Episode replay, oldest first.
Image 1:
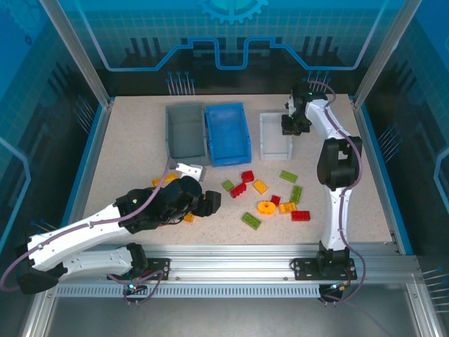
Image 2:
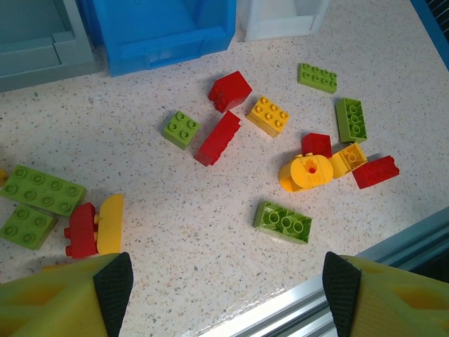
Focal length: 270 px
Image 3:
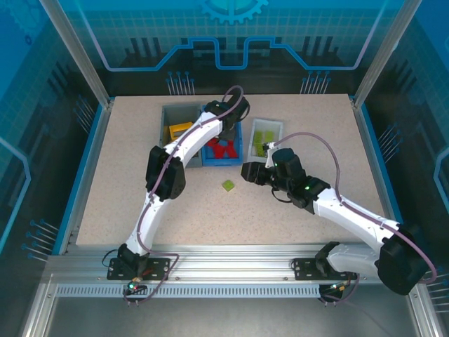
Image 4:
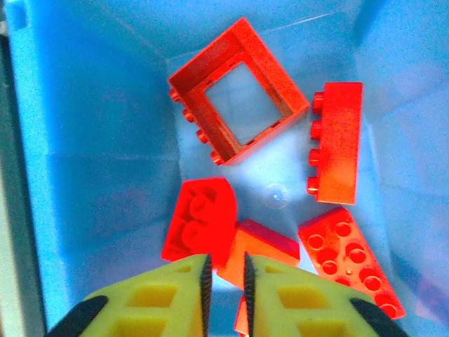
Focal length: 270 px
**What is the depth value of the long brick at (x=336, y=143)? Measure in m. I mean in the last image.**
0.143

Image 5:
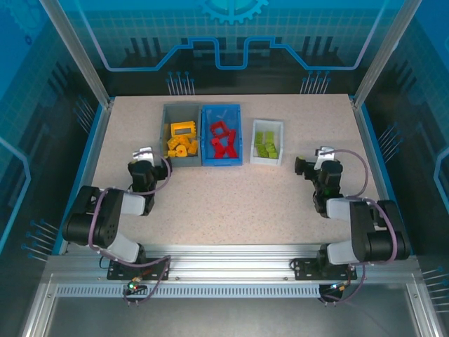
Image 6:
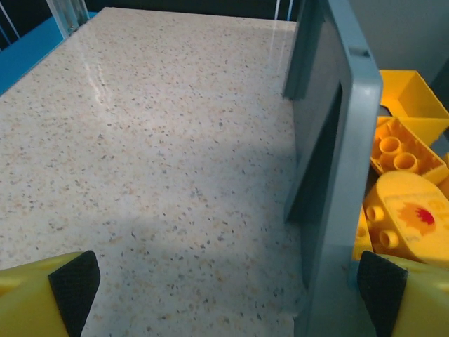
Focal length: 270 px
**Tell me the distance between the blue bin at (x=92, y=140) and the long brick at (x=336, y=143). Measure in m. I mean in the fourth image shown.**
0.119

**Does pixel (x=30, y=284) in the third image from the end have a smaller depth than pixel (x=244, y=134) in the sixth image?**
yes

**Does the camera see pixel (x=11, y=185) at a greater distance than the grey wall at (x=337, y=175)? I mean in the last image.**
yes

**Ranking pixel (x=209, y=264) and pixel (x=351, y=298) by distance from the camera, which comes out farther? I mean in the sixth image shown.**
pixel (x=209, y=264)

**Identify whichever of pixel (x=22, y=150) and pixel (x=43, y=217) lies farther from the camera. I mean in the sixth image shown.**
pixel (x=22, y=150)

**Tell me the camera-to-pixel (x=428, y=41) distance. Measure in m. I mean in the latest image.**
0.229

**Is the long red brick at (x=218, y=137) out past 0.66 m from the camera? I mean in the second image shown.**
no

